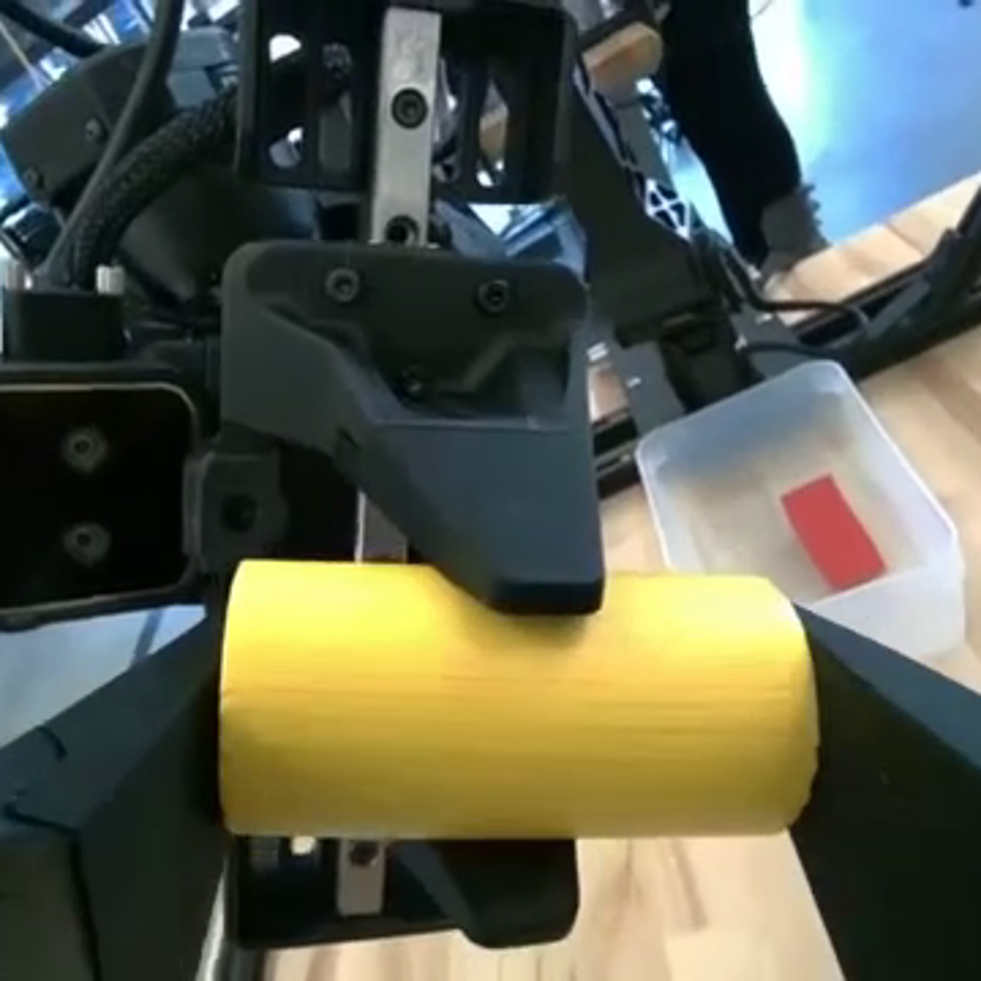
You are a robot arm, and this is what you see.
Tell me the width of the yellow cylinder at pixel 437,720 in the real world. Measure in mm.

roughly 23 mm

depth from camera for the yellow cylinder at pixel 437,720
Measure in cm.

roughly 8.7 cm

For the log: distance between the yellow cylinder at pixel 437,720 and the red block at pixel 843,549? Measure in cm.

roughly 46.1 cm

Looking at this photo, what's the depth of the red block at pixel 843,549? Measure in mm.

roughly 482 mm

